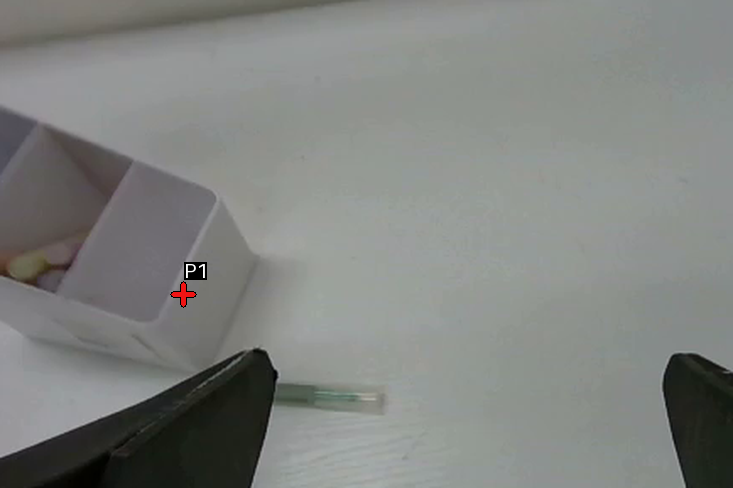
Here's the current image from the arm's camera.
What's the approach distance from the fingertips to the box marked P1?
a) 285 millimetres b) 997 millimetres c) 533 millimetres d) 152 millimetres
d
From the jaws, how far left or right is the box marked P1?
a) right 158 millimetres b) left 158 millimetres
b
